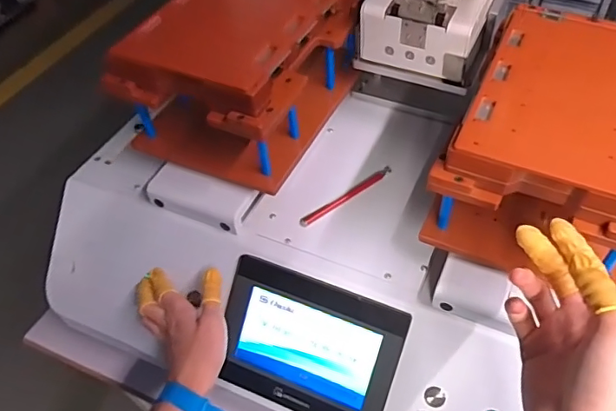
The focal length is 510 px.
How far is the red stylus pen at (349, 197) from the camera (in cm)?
62.6
